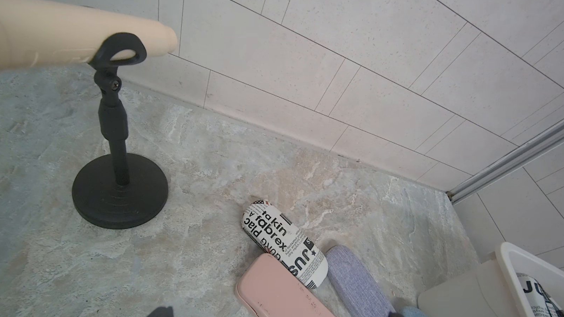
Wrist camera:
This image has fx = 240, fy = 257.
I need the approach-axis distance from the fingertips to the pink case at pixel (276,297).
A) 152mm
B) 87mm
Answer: A)
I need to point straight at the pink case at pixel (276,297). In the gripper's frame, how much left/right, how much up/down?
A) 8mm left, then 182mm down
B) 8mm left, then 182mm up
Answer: A)
